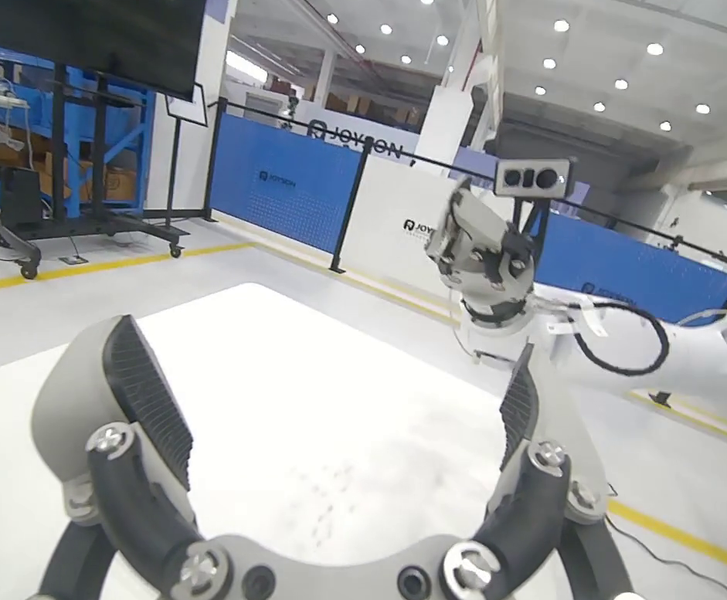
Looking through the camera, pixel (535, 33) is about 540.1 centimetres away.
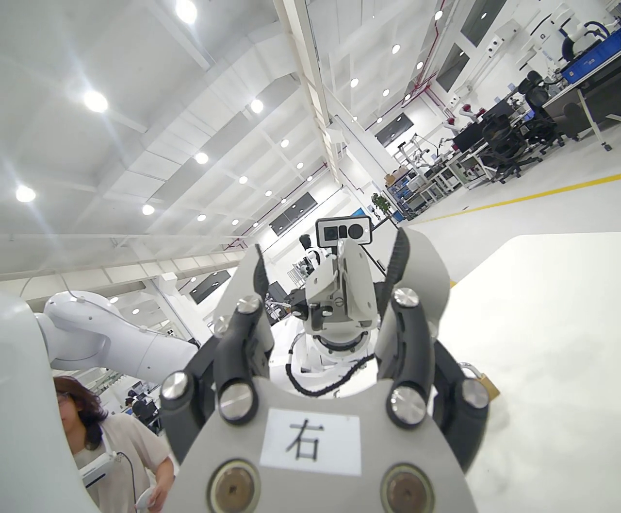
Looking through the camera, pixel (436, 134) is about 609.2 centimetres away.
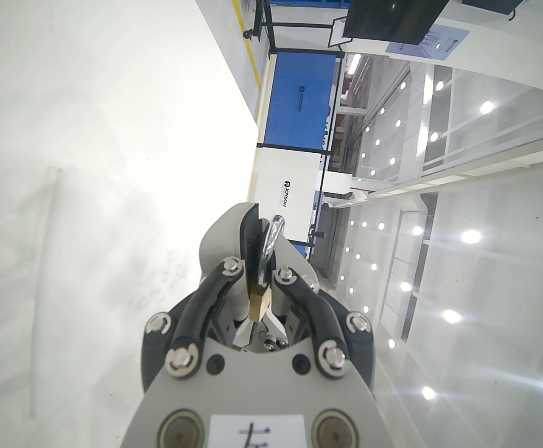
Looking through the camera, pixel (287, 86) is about 321.8 centimetres away.
